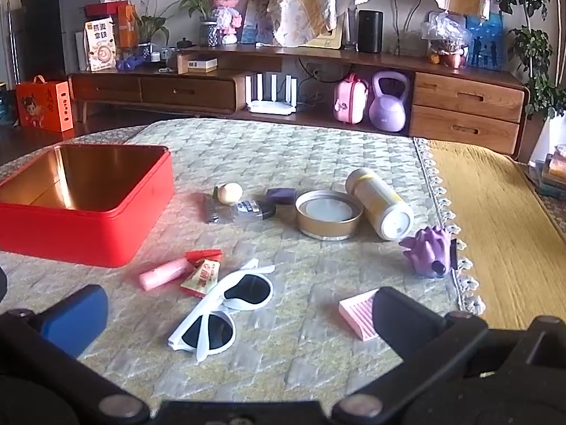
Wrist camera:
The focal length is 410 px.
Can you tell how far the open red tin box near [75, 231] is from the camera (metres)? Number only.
0.380
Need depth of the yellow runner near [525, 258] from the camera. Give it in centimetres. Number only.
38.3
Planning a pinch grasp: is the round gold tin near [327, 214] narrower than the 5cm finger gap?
No
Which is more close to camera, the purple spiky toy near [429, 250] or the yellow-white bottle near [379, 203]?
purple spiky toy
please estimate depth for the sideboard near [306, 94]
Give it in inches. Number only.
83.4
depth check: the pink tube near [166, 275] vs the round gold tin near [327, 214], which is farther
round gold tin
